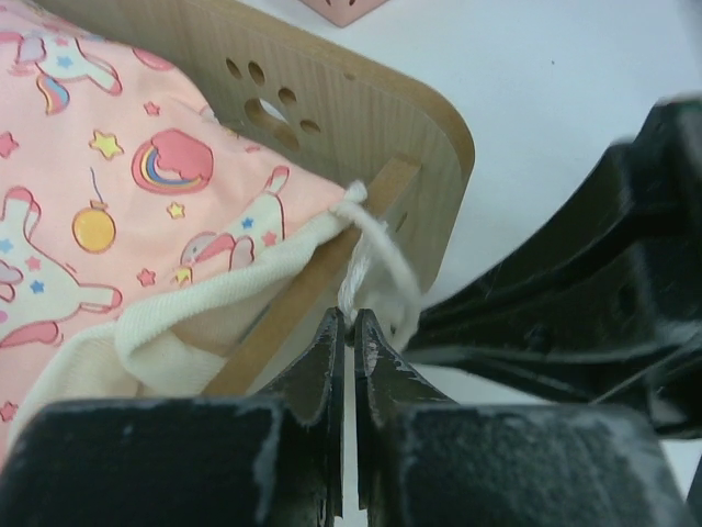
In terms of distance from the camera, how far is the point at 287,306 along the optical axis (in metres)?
0.145

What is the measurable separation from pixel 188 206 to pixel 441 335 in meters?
0.108

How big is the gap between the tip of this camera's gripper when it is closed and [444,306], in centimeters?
3.8

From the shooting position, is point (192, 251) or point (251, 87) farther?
point (251, 87)

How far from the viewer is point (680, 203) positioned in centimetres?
9.0

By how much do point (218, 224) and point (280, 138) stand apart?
8.7 centimetres

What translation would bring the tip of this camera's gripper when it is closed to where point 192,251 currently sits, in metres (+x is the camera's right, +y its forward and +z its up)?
(-0.059, 0.009, 0.023)

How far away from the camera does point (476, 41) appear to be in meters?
0.382

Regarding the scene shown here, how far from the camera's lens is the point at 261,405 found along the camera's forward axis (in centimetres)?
3.4

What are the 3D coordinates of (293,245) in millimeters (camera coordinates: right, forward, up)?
(-21, 138, 6)

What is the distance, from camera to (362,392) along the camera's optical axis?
0.265ft

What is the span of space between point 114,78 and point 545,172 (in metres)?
0.280

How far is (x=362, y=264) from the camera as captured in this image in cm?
14.4

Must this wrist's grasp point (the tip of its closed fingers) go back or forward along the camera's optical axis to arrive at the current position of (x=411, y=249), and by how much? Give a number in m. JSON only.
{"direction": "forward", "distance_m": 0.064}

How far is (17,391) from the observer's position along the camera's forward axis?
143 millimetres

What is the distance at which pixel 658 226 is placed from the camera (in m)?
0.093

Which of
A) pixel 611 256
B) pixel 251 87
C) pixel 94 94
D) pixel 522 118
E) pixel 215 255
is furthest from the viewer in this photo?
pixel 522 118

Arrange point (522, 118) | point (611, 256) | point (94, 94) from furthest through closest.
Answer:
point (522, 118)
point (94, 94)
point (611, 256)

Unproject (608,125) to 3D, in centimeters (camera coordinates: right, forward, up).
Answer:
(19.9, 33.6, 10.9)

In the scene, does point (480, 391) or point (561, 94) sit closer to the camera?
point (480, 391)

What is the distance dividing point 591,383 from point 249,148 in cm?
14.6

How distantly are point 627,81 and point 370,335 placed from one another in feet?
1.220

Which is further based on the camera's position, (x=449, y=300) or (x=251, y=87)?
(x=251, y=87)

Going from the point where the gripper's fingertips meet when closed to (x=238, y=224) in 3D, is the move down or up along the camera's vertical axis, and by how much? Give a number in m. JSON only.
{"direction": "up", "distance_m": 0.032}

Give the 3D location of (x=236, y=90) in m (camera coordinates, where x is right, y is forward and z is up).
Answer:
(-0.062, 0.216, 0.087)

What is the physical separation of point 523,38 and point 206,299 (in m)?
0.386

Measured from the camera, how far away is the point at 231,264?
5.40 inches
